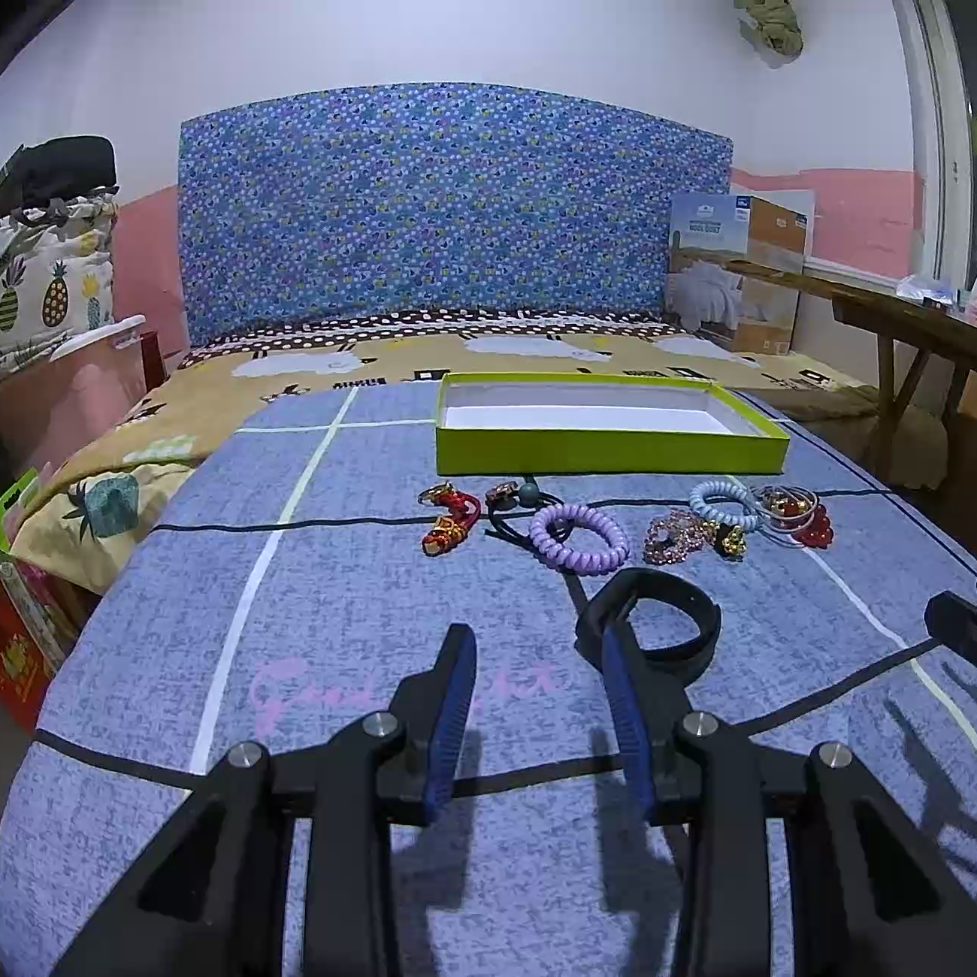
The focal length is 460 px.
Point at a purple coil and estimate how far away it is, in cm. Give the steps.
Location: (558, 555)
Edges: (529, 526), (628, 552)
Apparent span = sqrt((628 - 529)**2 + (552 - 526)**2) = 102 px
True span ~ 5.2 cm
Depth = focal length * true span / apparent span = 460 * 5.2 / 102 = 23.5 cm
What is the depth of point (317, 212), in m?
1.063
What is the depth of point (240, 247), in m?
1.029
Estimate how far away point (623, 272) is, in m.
1.451
